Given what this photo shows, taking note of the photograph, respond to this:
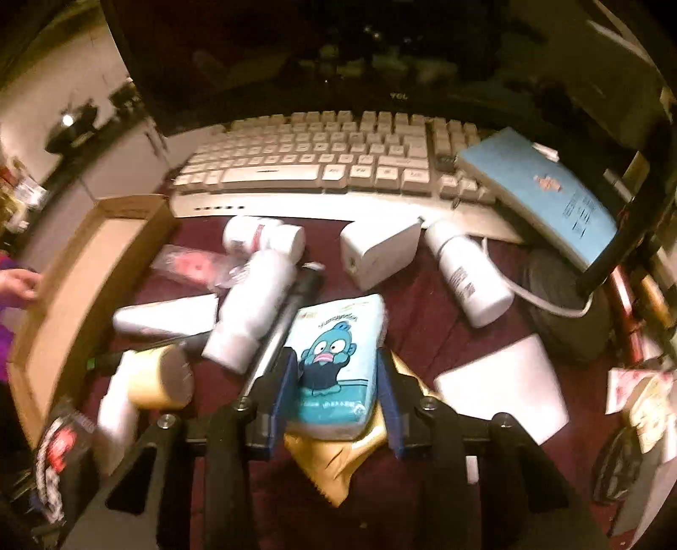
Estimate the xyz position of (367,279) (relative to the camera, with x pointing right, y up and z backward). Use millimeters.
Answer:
(21, 5, -170)

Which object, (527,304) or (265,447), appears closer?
(265,447)

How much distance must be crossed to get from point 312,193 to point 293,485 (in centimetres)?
23.0

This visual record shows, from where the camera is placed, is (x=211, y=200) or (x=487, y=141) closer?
(x=487, y=141)

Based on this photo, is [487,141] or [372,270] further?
[487,141]

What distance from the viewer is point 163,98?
9.38 inches

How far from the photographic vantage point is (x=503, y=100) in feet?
0.621

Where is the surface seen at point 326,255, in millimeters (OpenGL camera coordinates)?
(-7, 24, -200)

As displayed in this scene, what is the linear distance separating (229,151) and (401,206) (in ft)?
0.677

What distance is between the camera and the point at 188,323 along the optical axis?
0.170m

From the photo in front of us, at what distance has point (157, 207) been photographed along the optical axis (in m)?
0.210

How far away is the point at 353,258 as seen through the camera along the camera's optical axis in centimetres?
16.1

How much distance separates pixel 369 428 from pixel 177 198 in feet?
1.018

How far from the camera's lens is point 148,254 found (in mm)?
213

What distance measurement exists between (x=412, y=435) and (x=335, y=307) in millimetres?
87

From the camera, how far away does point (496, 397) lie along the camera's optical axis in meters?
0.116

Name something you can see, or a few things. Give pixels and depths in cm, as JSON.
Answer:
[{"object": "blue tissue pack", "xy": [338, 360], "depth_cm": 11.5}, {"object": "blue book", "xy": [541, 190], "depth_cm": 16.8}, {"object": "white charger", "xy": [381, 253], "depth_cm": 15.6}, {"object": "gold packet", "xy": [338, 461], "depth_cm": 10.1}, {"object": "keyboard", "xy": [321, 165], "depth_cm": 22.5}, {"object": "yellow jar", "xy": [160, 376], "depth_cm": 11.8}]

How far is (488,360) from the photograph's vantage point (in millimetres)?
127
